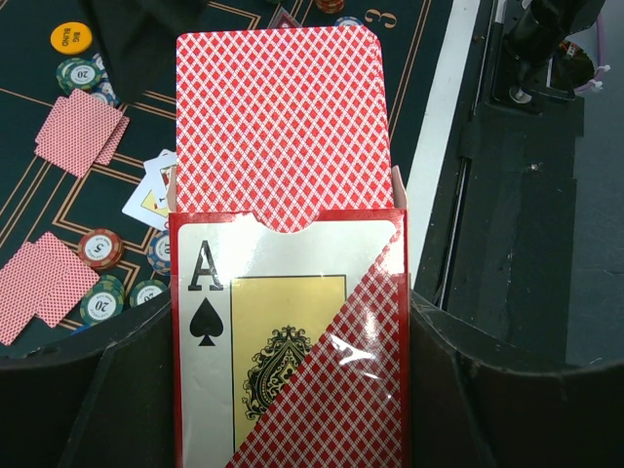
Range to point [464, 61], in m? It's roughly 0.515 metres from the lens.
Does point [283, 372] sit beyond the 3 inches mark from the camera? yes
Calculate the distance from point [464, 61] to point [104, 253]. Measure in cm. 50.5 centimetres
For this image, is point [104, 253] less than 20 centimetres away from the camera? no
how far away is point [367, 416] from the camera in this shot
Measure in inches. 3.4 inches, roughly.
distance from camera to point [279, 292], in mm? 101 millimetres from the camera.
